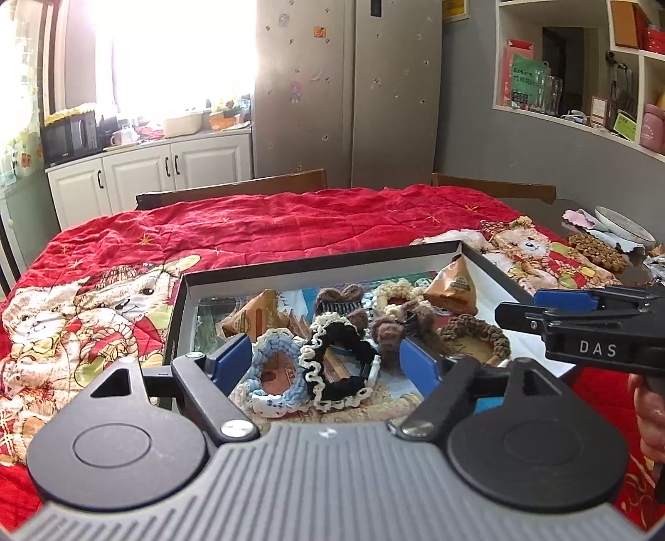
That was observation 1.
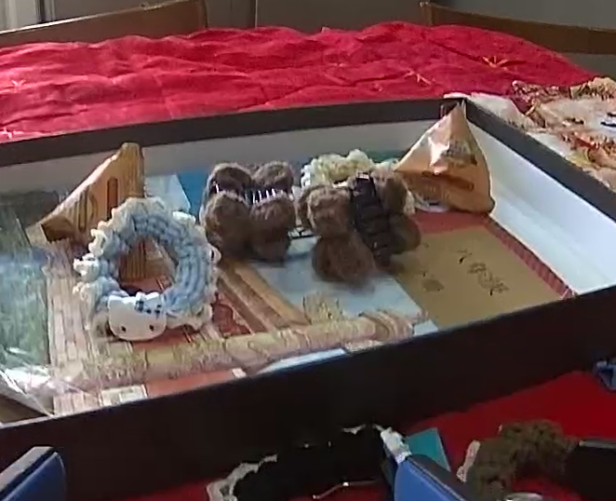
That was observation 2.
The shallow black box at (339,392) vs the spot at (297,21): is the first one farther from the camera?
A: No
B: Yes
A
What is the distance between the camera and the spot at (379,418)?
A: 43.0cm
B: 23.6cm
B
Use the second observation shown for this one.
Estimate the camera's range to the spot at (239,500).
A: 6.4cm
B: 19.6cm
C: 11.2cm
B
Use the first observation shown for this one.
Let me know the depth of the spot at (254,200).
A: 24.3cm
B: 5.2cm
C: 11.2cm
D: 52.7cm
D
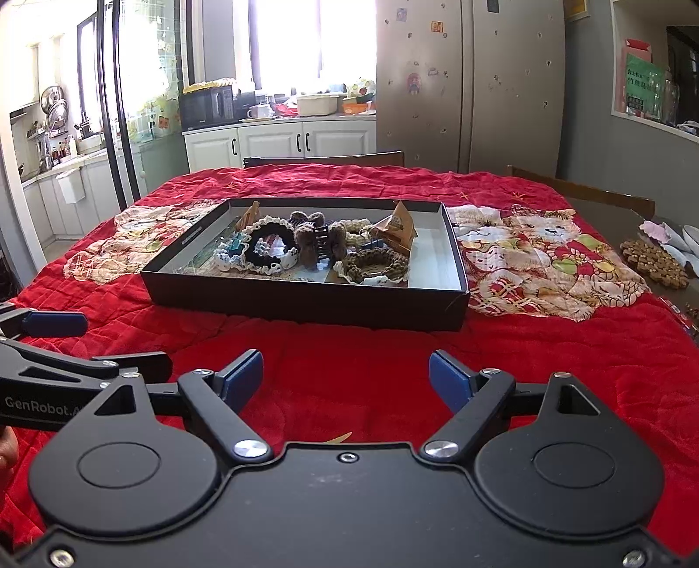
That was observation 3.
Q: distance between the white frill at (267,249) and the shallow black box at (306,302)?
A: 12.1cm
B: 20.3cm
A
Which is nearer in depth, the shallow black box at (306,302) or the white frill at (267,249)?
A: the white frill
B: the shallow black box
B
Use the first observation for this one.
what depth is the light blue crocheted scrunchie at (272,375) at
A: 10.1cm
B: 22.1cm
B
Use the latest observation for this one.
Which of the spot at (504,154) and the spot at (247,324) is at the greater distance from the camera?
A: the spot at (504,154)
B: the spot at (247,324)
A
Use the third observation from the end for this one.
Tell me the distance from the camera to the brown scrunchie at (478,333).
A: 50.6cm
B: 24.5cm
B
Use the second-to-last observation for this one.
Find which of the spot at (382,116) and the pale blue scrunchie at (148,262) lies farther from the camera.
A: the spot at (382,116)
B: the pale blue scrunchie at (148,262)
A
